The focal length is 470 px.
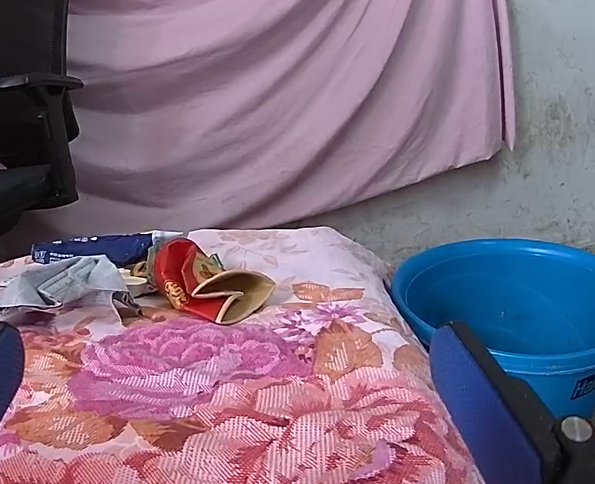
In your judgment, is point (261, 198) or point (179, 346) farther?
point (261, 198)

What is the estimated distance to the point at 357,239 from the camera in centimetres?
138.6

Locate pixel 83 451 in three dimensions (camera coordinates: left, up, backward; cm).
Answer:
(8.8, -9.4, -17.5)

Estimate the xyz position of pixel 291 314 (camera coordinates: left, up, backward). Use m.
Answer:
(0.003, -0.049, -0.318)

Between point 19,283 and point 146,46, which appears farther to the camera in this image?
point 146,46

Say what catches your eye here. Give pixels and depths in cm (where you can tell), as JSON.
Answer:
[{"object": "red-and-gold packet", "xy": [210, 291], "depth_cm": 32.4}, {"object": "dark blue wrapper", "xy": [95, 248]}]

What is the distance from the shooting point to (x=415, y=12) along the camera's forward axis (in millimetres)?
1124

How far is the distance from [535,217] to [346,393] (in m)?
1.477

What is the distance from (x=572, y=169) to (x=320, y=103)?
3.160ft

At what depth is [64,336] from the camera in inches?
10.91

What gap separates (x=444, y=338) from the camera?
114 mm

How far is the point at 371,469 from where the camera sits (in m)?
0.173

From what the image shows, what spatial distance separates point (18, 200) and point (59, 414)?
67.8 cm

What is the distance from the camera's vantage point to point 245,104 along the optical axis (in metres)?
1.147

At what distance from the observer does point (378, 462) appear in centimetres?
17.7

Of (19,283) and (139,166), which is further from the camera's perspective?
(139,166)

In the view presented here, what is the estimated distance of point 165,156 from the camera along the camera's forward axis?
1.144m

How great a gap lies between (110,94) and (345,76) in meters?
0.608
